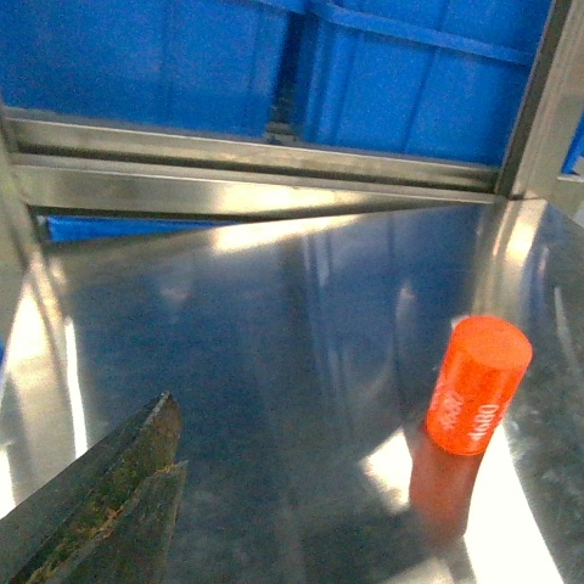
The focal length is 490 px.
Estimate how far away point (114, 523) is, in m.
0.071
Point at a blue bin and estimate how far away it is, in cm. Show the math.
Pixel: (385, 84)
Opposite edges: (396, 152), (423, 27)
Span in the image = sqrt((423 - 396)^2 + (152 - 27)^2) = 128 px
Physical span ≈ 15.2 cm
Distance = focal length * physical span / span in the image = 490 * 15.2 / 128 = 58.2 cm
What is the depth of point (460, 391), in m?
0.291
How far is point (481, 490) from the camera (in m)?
0.306
